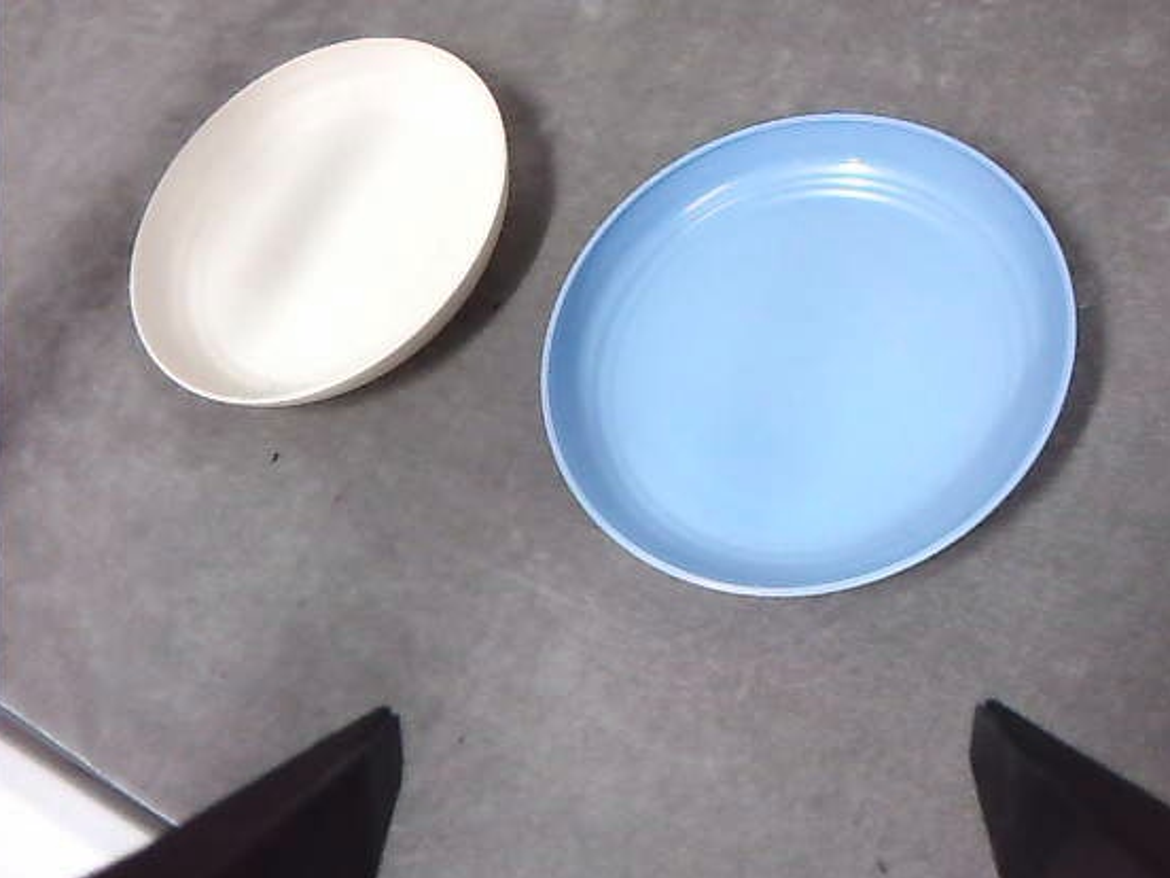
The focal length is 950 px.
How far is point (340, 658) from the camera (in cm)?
39.1
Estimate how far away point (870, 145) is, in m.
0.387
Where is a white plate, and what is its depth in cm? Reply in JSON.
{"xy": [323, 211], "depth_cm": 47.4}
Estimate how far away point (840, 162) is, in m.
0.394
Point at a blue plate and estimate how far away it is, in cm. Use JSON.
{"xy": [808, 348], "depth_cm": 37.8}
